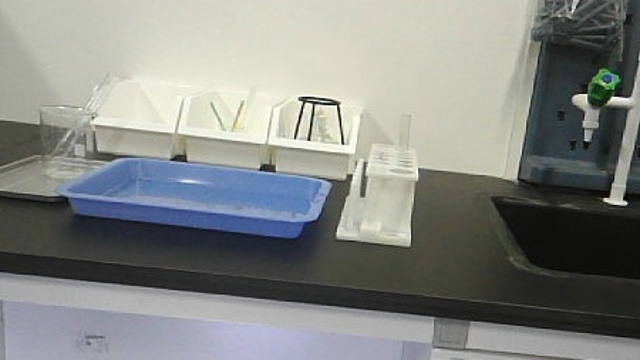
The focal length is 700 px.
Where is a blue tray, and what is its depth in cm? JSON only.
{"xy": [151, 191], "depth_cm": 106.3}
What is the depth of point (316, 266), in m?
0.810
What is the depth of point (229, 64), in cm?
141.5
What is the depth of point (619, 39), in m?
1.302
